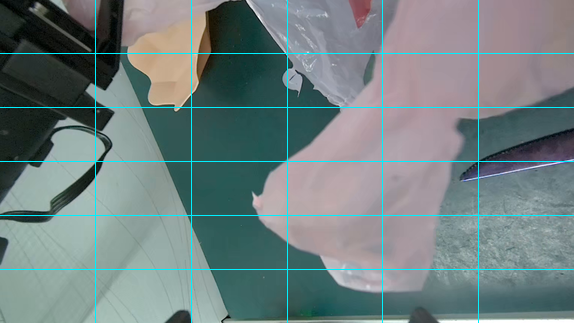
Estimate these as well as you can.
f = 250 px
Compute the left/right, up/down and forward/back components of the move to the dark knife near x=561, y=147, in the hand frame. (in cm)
19.9 centimeters to the right, 2.1 centimeters up and 11.5 centimeters forward in the hand's frame.

